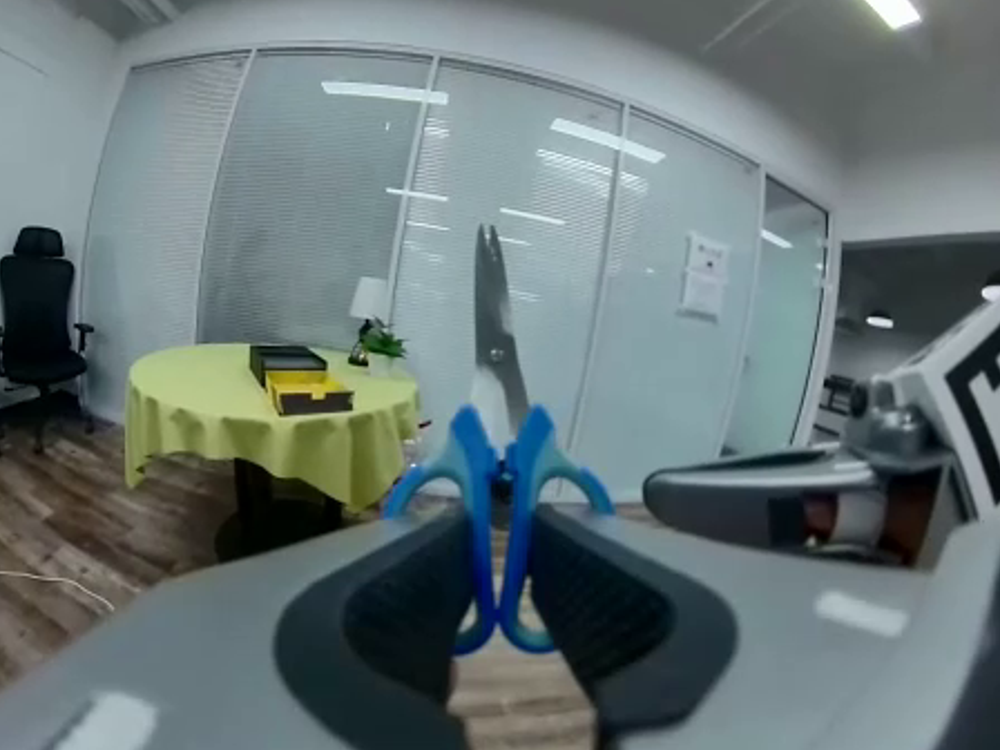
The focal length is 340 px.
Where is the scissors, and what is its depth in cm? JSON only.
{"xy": [469, 463], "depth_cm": 10.8}
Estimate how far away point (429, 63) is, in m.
1.504
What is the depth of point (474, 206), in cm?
163.4
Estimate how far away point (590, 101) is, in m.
1.636
